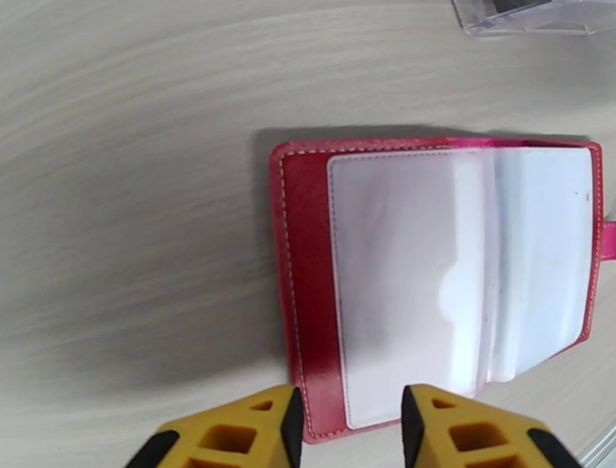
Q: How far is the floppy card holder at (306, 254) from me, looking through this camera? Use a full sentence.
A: The range from the camera to the floppy card holder at (306, 254) is 11.0 centimeters.
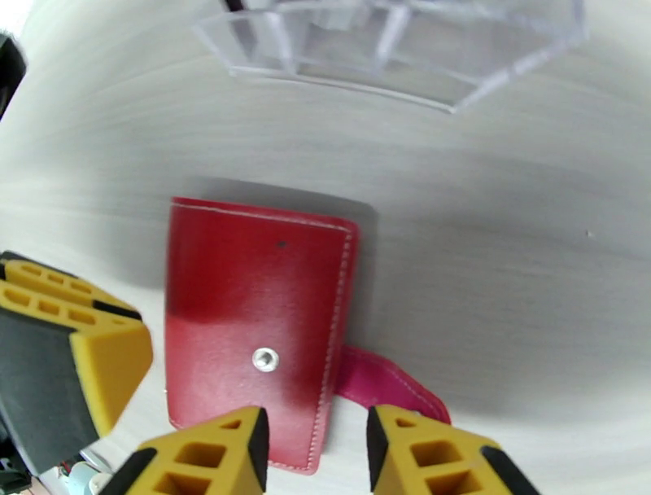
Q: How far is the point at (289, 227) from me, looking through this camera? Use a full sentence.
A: The range from the camera to the point at (289, 227) is 11.0 centimeters.
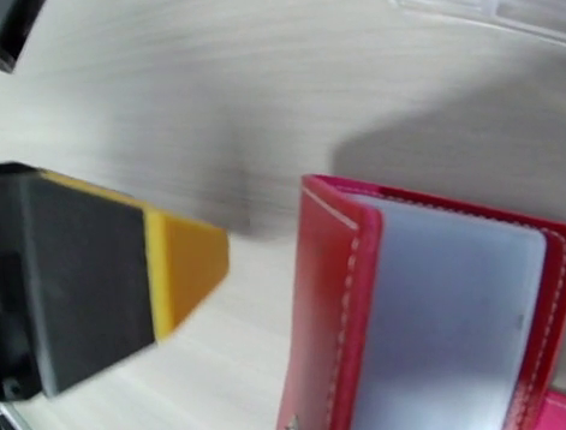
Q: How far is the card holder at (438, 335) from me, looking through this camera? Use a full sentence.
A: The range from the camera to the card holder at (438, 335) is 11.5 centimeters.
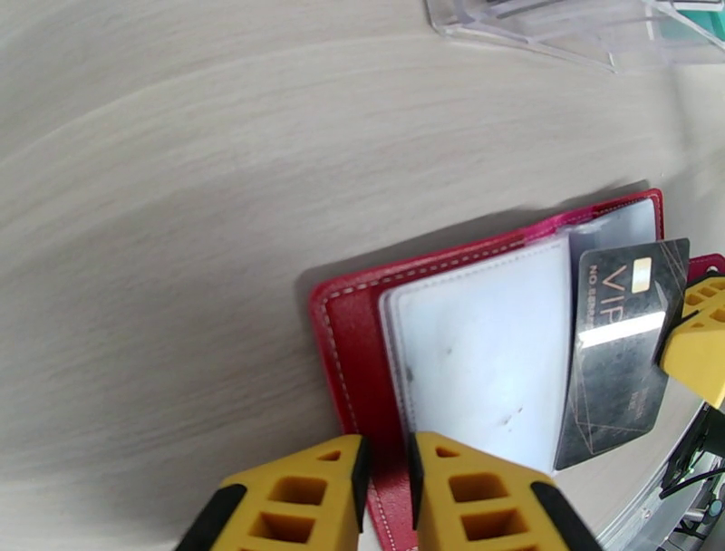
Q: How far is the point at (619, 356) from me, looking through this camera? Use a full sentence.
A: The range from the camera to the point at (619, 356) is 10.8 centimeters.
